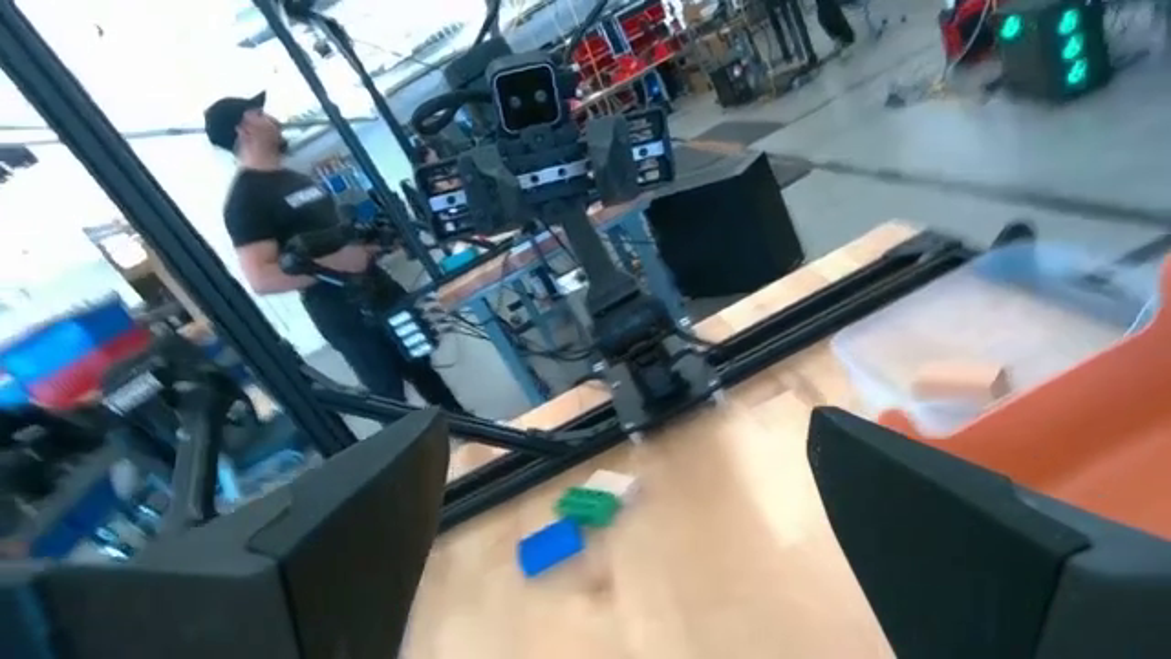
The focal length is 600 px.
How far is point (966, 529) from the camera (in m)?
0.070
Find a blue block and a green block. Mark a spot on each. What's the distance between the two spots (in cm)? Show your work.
Blue block: pixel (555, 542), depth ≈ 58.2 cm
Green block: pixel (588, 506), depth ≈ 60.0 cm
Gap across the image ≈ 4.5 cm
Depth gap = 60.0 − 58.2 = 1.8 cm
Total distance = √(gap across the image² + depth gap²) = √(4.5² + 1.8²) = 4.8 cm
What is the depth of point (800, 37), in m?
5.457
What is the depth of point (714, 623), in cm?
43.8
